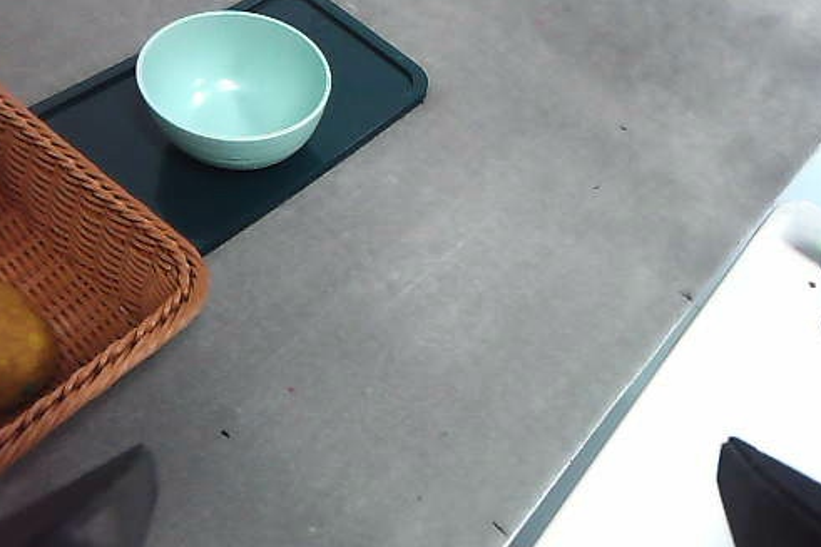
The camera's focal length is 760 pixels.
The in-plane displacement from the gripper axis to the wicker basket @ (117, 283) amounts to 0.184 m to the left and 0.082 m down.
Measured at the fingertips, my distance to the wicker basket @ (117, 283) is 0.361 m.
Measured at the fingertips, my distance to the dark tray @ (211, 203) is 0.411 m.
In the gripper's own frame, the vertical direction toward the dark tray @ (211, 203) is down.
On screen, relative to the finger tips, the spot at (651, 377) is higher.
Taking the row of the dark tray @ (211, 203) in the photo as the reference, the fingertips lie below it.
